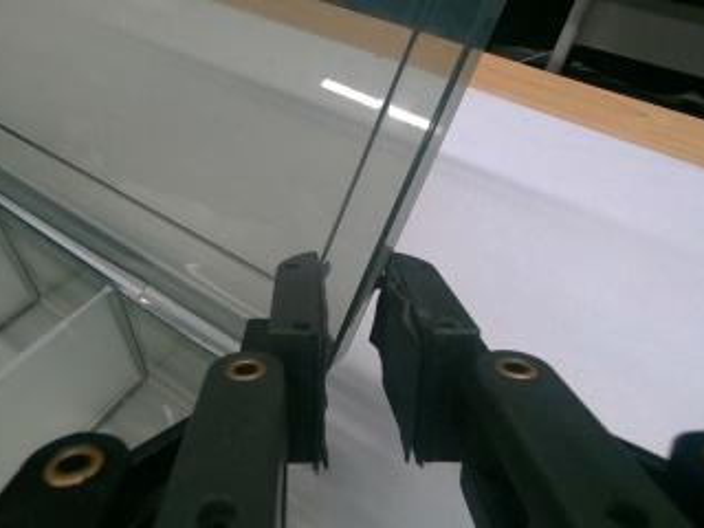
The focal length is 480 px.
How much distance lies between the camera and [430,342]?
0.248ft

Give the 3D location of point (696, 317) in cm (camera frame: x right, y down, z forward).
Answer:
(12.0, 1.9, 17.9)

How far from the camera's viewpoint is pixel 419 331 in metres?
0.078

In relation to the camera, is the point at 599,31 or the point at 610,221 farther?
the point at 599,31

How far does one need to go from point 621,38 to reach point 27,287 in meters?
1.585

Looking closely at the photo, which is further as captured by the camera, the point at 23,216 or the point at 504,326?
the point at 504,326

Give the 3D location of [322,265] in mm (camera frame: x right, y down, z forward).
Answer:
(-6, 0, 99)

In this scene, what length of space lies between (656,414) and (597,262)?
6.1cm

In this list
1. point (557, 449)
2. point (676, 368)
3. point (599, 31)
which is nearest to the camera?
point (557, 449)

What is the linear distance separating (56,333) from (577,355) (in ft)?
0.494

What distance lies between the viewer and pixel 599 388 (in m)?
0.154

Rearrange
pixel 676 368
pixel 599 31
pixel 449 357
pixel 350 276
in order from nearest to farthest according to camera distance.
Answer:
pixel 449 357 < pixel 350 276 < pixel 676 368 < pixel 599 31

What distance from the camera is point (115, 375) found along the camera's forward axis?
119mm

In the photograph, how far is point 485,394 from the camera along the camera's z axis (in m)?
0.067

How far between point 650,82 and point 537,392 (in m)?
1.994

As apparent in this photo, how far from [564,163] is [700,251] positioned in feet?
0.214

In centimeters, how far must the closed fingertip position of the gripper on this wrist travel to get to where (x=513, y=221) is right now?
11.4

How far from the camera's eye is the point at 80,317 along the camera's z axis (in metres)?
0.099

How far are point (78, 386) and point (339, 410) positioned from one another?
70mm

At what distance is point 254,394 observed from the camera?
0.062 m

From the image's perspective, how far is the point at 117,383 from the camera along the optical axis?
0.403 feet

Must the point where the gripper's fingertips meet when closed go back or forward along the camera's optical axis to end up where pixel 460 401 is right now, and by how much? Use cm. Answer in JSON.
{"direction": "back", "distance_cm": 3.6}

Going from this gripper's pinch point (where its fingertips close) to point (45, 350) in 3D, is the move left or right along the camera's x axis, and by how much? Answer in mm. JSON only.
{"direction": "left", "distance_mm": 63}

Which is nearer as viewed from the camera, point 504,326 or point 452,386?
point 452,386

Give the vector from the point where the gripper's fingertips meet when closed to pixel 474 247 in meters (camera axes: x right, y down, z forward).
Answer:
(0.048, -0.013, 0.076)

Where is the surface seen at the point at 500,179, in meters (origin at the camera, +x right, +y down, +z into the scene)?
(0.065, -0.038, 0.219)

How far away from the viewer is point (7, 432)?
9.4 cm
